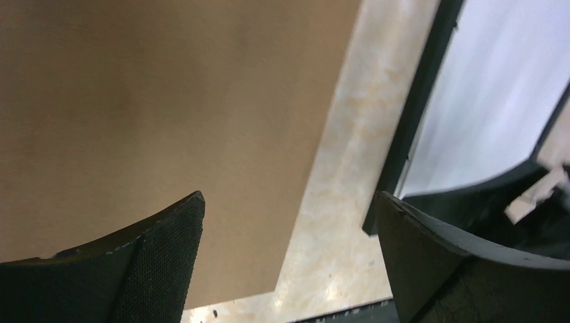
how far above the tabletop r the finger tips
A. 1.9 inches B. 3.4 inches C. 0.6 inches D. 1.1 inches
B
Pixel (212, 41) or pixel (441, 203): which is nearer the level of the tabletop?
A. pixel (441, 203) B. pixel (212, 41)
B
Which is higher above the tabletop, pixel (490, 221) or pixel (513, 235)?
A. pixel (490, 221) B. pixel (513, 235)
B
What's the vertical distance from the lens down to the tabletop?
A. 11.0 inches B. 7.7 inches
B
